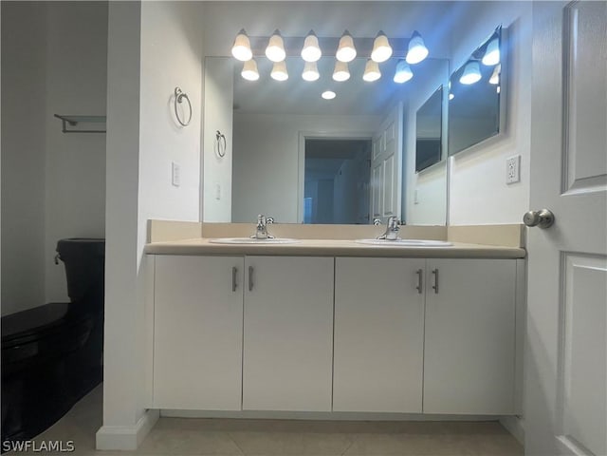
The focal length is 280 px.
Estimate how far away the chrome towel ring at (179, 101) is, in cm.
144.3
